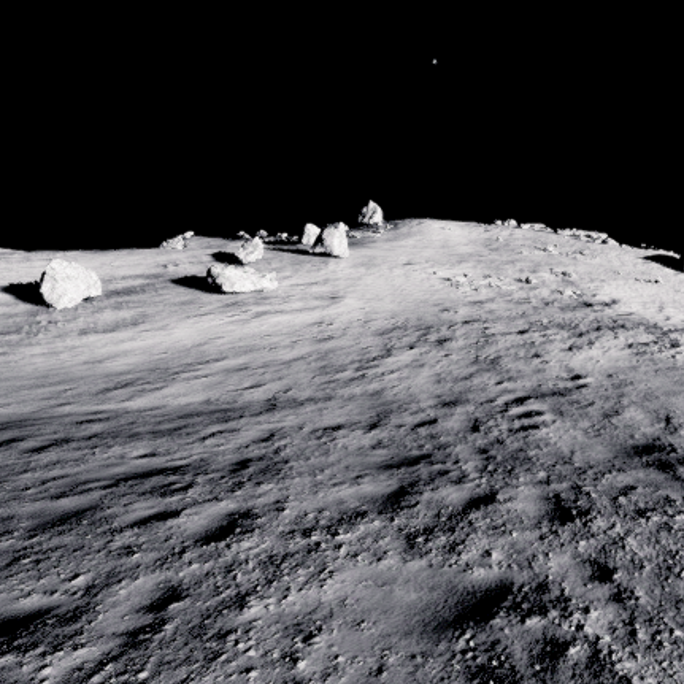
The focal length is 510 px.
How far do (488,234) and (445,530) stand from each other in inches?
2237

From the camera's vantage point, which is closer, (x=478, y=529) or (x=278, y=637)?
(x=278, y=637)

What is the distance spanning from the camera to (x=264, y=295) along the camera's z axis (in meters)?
28.1

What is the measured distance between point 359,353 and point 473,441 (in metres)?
8.81

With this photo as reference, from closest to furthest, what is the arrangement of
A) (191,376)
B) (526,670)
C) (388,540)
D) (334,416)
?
(526,670) → (388,540) → (334,416) → (191,376)

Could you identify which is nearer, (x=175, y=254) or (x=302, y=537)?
(x=302, y=537)

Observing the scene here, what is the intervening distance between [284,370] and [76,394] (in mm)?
5611

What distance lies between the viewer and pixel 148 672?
3606 mm

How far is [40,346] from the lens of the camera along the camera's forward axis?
20141 mm

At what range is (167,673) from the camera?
11.7ft

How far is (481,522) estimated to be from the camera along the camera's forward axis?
5.78 metres

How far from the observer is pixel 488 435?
9547mm

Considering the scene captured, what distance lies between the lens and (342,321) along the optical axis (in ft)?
75.3

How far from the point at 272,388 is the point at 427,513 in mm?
8701

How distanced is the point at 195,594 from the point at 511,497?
162 inches

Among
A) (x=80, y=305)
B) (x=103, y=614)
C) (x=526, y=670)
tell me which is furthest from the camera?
(x=80, y=305)

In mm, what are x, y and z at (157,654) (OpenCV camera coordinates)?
(-1383, 2380, 3791)

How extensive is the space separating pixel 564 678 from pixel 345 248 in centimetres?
3599

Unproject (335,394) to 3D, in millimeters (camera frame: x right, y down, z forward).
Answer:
(-110, 1433, 13500)

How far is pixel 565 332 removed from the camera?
19.9m

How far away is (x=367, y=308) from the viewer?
25.6 meters

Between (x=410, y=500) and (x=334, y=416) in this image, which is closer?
(x=410, y=500)

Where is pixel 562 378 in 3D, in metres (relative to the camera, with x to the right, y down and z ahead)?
(6.32, 1.05, 13.84)
